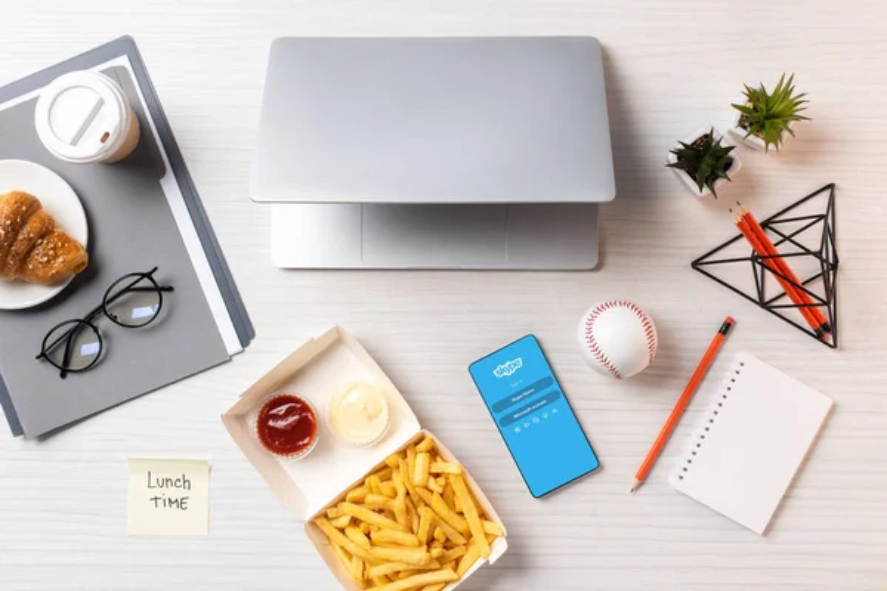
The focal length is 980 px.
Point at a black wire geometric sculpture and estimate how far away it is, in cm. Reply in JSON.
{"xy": [793, 256], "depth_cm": 91.7}
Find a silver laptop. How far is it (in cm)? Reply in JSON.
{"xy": [436, 152], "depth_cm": 81.9}
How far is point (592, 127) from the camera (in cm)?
82.6
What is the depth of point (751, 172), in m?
0.927
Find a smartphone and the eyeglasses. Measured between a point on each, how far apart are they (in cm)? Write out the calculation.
Smartphone: at (534, 417), depth ≈ 91.9 cm
Eyeglasses: at (117, 308), depth ≈ 93.0 cm
Offset across the image ≈ 40.9 cm
Depth offset = 93.0 - 91.9 = 1.1 cm
Distance = sqrt(offset across the image^2 + depth offset^2) = sqrt(40.9^2 + 1.1^2) = 40.9 cm
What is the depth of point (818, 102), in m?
0.930
